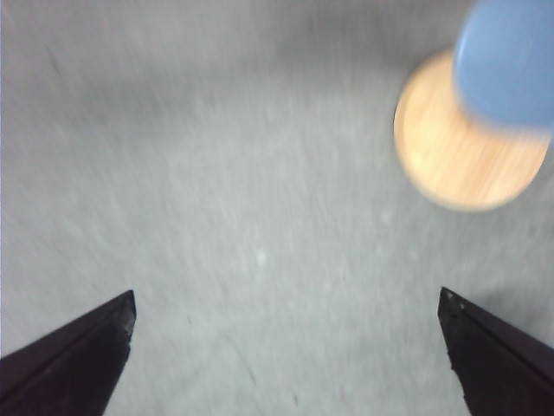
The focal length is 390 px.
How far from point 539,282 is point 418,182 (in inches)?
6.38

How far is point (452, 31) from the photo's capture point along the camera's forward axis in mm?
394

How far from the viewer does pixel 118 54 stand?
1.190 ft

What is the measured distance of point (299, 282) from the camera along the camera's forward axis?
374 millimetres

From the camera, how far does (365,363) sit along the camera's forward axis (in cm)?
37.7

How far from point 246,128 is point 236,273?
0.14 m

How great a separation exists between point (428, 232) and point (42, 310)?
364 mm

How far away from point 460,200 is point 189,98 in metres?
0.27

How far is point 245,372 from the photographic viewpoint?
0.37 meters

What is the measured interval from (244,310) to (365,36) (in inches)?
11.34

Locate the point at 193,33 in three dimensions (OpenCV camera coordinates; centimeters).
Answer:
(-8.9, -16.3, 37.0)

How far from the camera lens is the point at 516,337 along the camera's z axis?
0.310ft

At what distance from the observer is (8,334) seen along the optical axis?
34.8 cm

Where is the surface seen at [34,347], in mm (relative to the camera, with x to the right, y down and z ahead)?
(-56, 31, 86)

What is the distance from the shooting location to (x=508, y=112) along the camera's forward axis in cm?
18.0

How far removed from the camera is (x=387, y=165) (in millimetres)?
384

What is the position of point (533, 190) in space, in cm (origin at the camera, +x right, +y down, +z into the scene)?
(24.7, -1.7, 39.8)

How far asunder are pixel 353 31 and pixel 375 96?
66 mm
